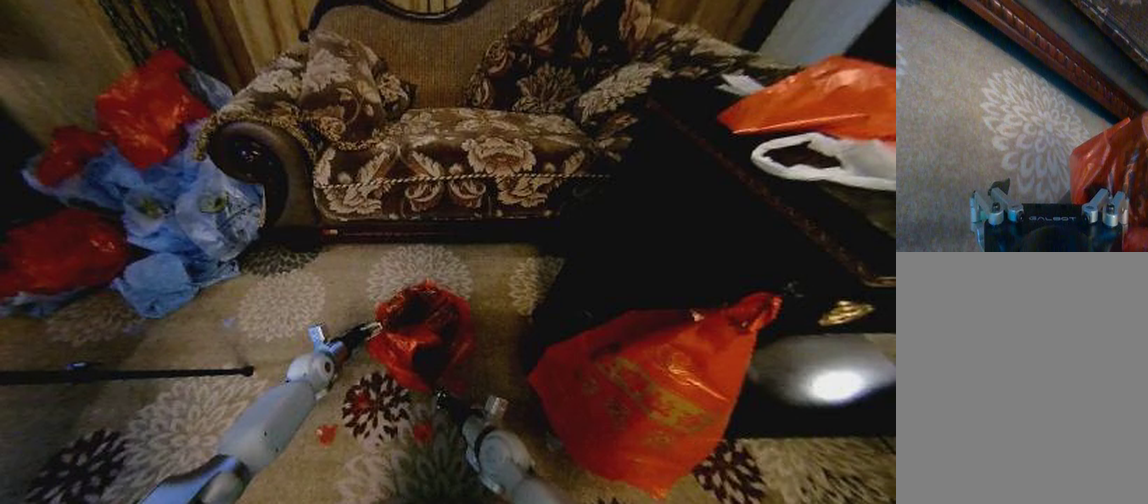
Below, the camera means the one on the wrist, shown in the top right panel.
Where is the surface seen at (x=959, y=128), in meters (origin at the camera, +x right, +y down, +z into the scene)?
(-0.134, 0.003, 0.385)

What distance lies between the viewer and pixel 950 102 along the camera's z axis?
0.410 m

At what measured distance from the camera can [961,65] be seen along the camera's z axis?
49.3 centimetres

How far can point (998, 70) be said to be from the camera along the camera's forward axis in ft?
1.865

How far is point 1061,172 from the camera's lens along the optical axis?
0.477m

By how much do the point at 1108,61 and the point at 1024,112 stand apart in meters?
0.361

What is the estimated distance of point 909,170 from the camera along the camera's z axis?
297 millimetres

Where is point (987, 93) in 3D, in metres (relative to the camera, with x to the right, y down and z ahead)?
(-0.093, -0.067, 0.487)

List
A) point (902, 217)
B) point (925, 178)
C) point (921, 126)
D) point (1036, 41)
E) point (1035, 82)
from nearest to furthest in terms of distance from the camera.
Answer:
point (902, 217), point (925, 178), point (921, 126), point (1036, 41), point (1035, 82)

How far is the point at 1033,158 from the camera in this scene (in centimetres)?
44.9

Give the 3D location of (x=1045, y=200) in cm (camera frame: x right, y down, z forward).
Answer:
(5.6, 13.3, 40.3)

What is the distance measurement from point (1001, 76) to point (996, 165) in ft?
0.838

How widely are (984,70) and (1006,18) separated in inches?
5.36

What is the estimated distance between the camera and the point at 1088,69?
61.9cm

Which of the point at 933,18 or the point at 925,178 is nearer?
the point at 925,178

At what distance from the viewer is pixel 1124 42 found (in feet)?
1.599

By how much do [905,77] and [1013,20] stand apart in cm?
31.1

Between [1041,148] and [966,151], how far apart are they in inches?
8.24

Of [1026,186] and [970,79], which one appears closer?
[1026,186]

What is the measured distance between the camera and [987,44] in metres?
0.609

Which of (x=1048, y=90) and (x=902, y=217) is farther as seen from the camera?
(x=1048, y=90)

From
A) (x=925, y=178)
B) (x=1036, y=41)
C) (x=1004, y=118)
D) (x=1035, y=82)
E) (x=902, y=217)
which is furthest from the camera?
(x=1035, y=82)

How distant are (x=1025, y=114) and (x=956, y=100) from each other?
0.642 ft
